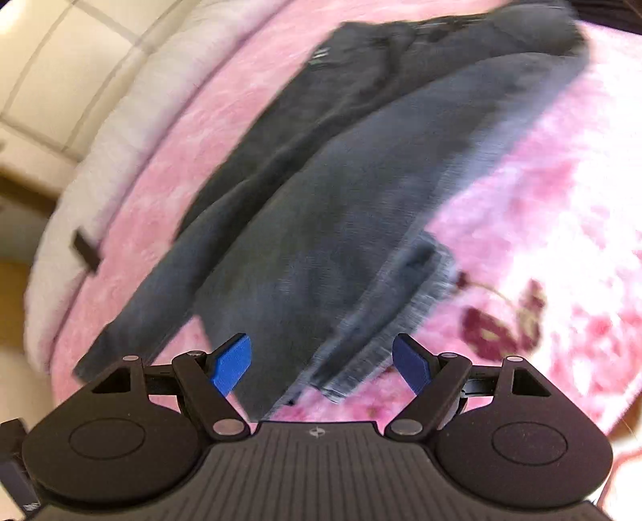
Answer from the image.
(1) Estimate depth: the spot at pixel x=501, y=351.
A: 11.6 centimeters
B: 18.4 centimeters
Solution: B
(2) Which sits in front relative to the camera, the spot at pixel x=368, y=99 or the spot at pixel x=525, y=389?
A: the spot at pixel x=368, y=99
B: the spot at pixel x=525, y=389
Solution: B
(3) So how much further back is the spot at pixel x=210, y=188 than the spot at pixel x=454, y=477, then?
A: 84.7 centimeters
B: 174.3 centimeters
C: 41.2 centimeters
Solution: C
(4) The spot at pixel x=327, y=404 and the spot at pixel x=163, y=49: which one is nearer to the camera?
A: the spot at pixel x=163, y=49
B: the spot at pixel x=327, y=404
Solution: B
